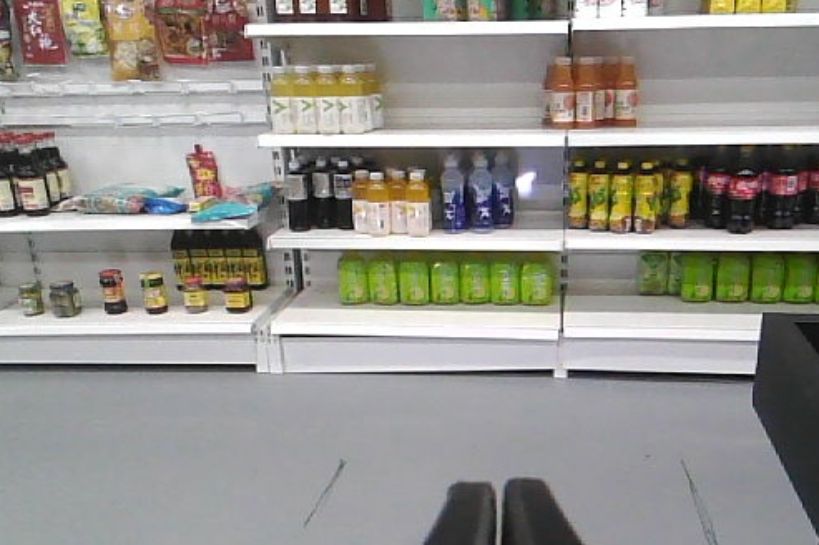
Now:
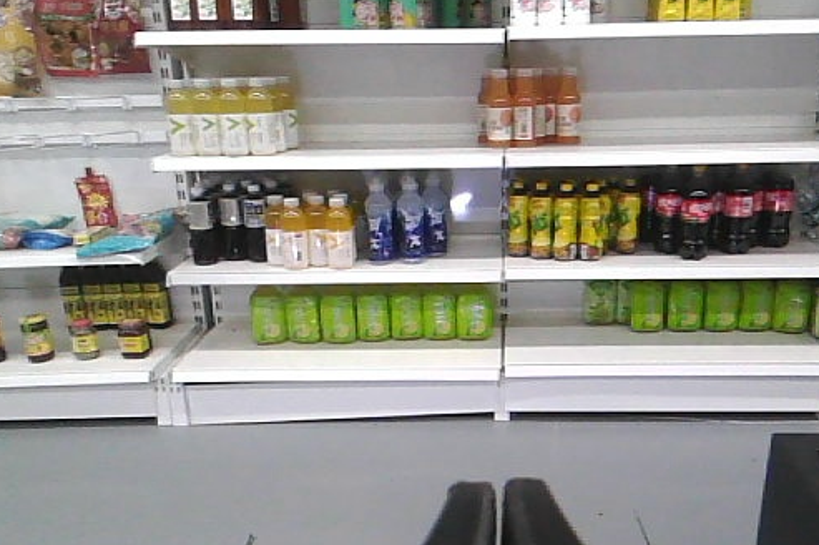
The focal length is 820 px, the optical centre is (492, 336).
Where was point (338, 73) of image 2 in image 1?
[419, 62]
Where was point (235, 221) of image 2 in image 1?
[326, 193]
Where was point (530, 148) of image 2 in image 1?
[590, 129]
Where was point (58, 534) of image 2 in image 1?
[179, 455]
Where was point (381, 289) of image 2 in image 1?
[453, 256]
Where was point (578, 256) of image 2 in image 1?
[633, 229]
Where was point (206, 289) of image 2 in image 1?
[297, 255]
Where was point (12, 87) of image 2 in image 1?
[134, 72]
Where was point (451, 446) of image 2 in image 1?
[512, 396]
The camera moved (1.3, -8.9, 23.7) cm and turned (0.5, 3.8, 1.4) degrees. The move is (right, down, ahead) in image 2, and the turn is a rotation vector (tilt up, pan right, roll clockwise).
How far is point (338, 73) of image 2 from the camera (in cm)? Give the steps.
Match in image 1: (419, 62)
Lens distortion: small
Corrected for the turn = (419, 62) rotated by (-0.5, -3.8, -1.4) degrees = (357, 70)
Shift in x = 357 - 338 = 19 px
Pixels from centre = 357 - 492 = -135 px
Depth = (focal length · move right - pixels from centre · move ahead) / shift = (820 · 1.3 - (-135) · 23.7) / 19 = (1066 - (-3199.5)) / 19 = 4265.5 / 19 = 224.5 cm
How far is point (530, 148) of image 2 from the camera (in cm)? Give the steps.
Match in image 1: (590, 129)
Lens distortion: small
Corrected for the turn = (590, 129) rotated by (-0.5, -3.8, -1.4) degrees = (530, 136)
Shift in y = 136 - 148 = -12 px
Pixels from centre = 136 - 336 = -200 px
Depth = (focal length · move down - pixels from centre · move ahead) / shift = (820 · (-8.9) - (-200) · 23.7) / (-12) = (-7298 - (-4740)) / (-12) = -2558 / (-12) = 213.2 cm
